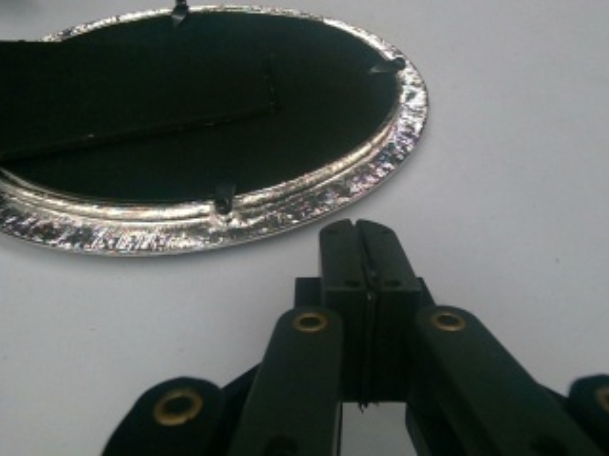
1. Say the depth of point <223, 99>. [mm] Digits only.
152
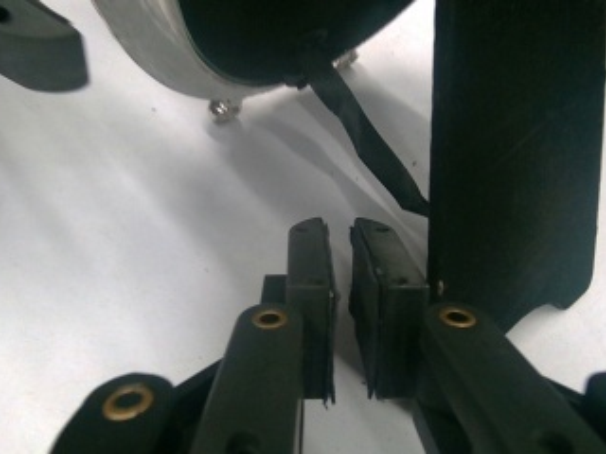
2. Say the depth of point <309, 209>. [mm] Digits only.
140
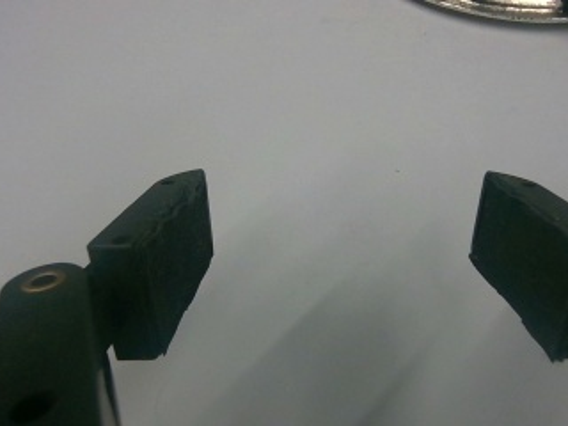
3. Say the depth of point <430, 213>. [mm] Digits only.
145
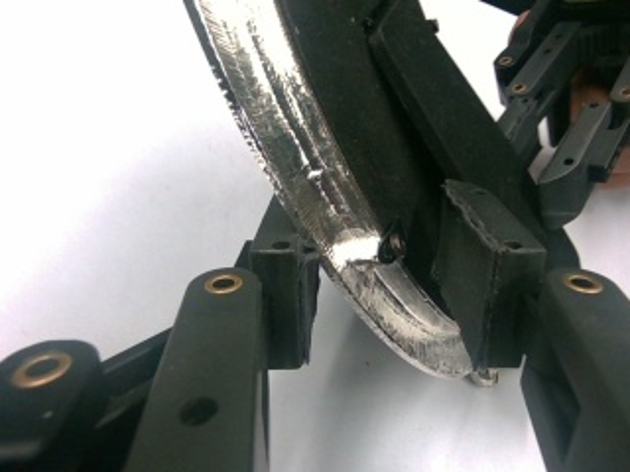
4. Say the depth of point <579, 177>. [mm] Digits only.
136
